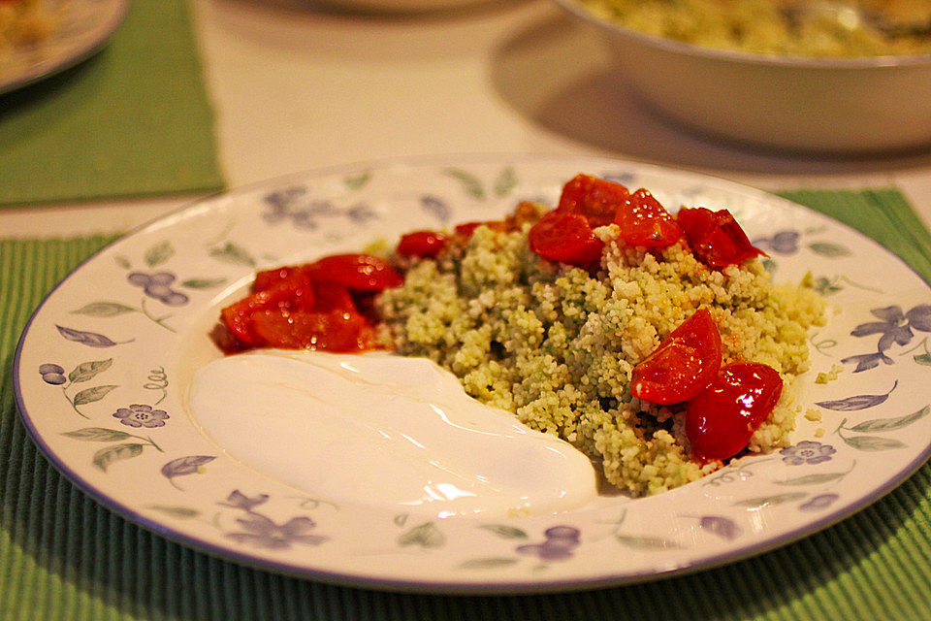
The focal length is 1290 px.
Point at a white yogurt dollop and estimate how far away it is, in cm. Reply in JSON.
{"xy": [384, 435], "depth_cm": 33.0}
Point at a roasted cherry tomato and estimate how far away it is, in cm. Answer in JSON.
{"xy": [313, 331], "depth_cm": 38.3}
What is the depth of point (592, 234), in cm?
35.5
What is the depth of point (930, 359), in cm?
34.2
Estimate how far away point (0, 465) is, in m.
0.338
